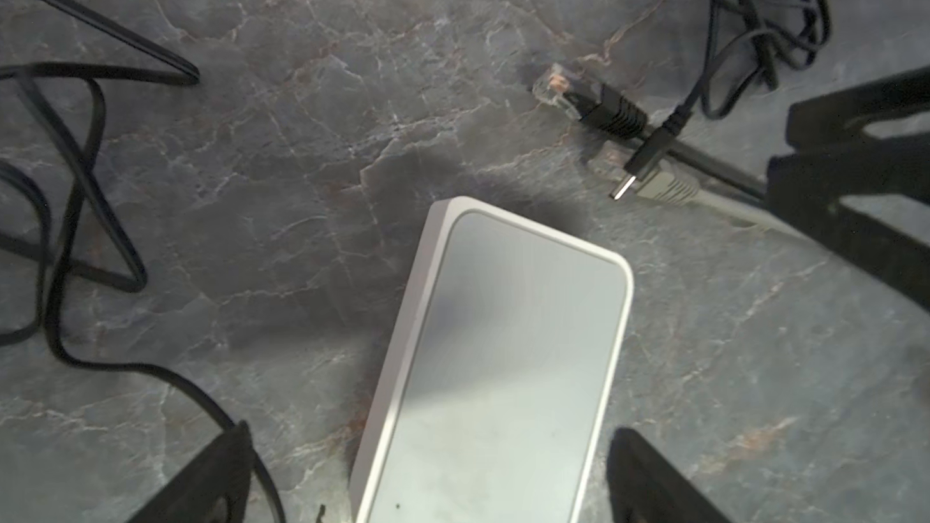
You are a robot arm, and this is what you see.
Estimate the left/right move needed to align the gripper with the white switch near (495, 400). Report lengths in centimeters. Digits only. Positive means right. 2.5
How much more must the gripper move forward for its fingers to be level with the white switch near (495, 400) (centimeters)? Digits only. 3.3
